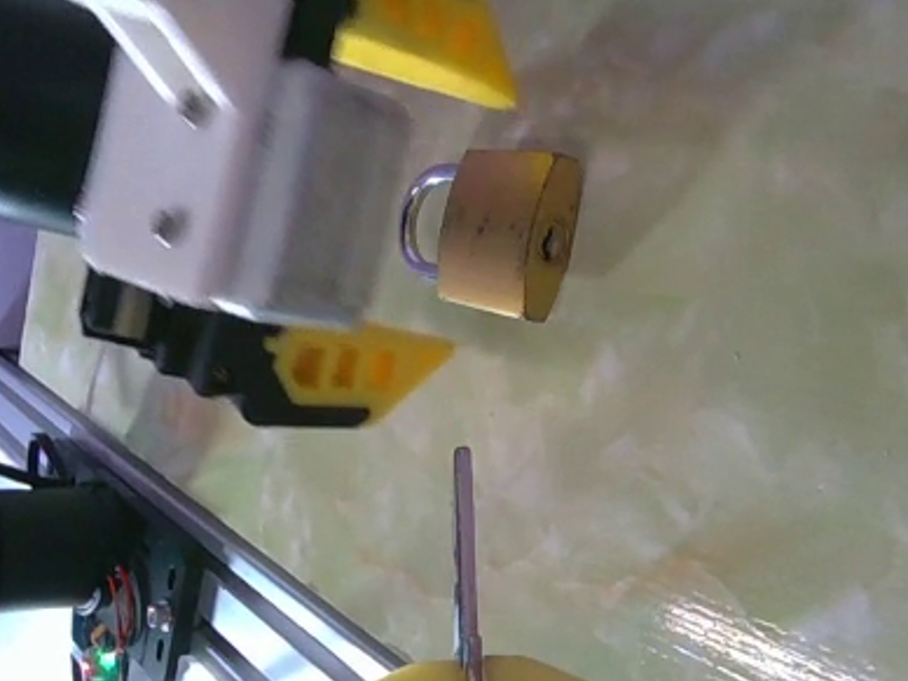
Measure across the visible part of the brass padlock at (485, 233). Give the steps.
Actual span ≈ 4.6 cm
Opposite edges: (472, 304), (502, 150)
Span in pixels = sqrt((502 - 472)^2 + (304 - 150)^2) = 157 px
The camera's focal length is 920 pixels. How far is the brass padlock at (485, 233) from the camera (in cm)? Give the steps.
Depth = focal length * actual span / span in pixels = 920 * 4.6 / 157 = 27.0 cm
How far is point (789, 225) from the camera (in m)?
0.215
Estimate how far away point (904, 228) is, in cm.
19.5
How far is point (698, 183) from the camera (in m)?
0.235
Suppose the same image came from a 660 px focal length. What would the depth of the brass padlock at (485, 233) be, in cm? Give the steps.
Depth = focal length * actual span / span in pixels = 660 * 4.6 / 157 = 19.3 cm
